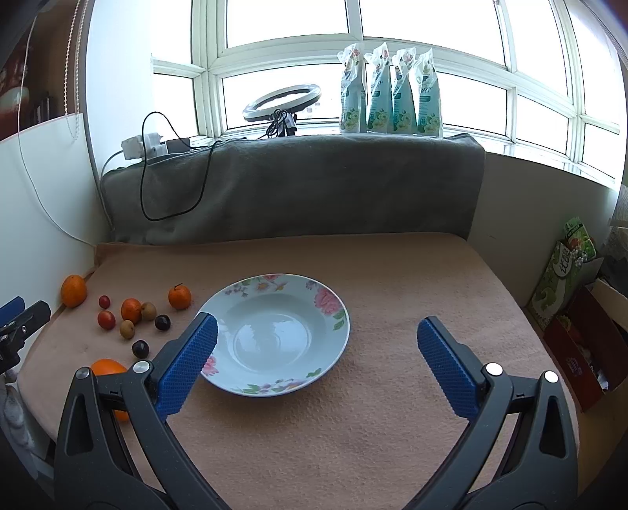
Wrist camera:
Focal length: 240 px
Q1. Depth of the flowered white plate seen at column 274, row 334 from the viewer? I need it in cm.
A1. 27.0 cm

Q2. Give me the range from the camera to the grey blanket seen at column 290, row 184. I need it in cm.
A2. 38.3 cm

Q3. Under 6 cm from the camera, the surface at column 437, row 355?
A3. no

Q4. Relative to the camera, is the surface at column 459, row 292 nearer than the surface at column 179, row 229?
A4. yes

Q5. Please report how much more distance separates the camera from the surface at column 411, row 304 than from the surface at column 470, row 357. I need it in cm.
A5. 22.5 cm

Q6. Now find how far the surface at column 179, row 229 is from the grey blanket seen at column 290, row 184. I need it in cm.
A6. 24.4 cm

